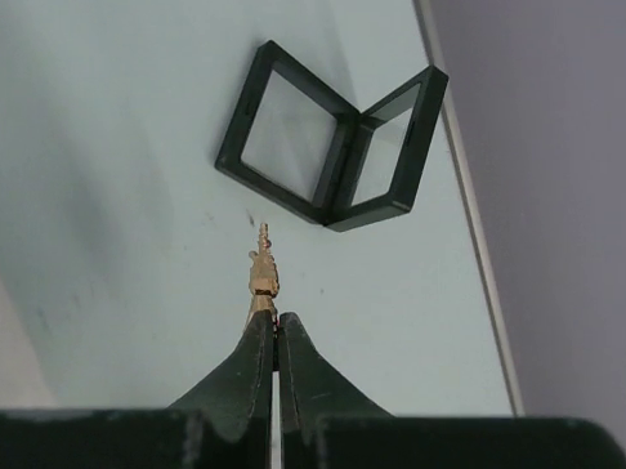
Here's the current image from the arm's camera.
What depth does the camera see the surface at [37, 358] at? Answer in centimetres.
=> ~18.3 centimetres.
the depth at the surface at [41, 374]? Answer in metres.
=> ~0.184 metres.
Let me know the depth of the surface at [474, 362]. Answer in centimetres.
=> ~39.2 centimetres.
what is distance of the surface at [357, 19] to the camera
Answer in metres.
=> ~0.305 metres.
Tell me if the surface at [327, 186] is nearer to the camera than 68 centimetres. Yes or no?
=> Yes.
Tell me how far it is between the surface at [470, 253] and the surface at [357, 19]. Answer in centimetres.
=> ~18.8 centimetres.
